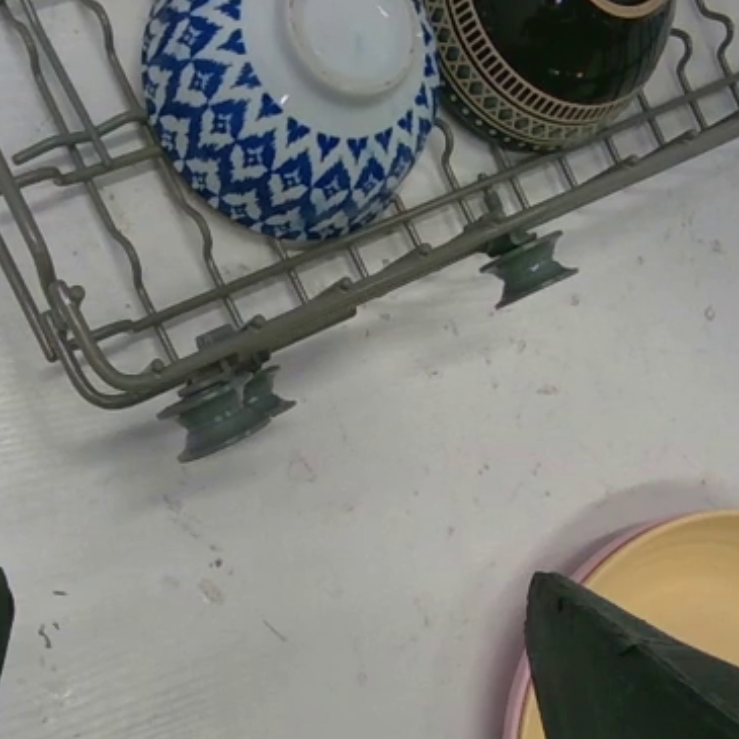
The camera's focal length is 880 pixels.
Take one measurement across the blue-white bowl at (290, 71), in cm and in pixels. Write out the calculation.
Actual size ~ 10.3 cm
Edge pixels: (150, 115), (434, 115)
Size in pixels = 434 - 150 = 284 px
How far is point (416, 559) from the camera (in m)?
0.364
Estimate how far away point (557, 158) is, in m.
0.392
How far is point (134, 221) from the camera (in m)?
0.331
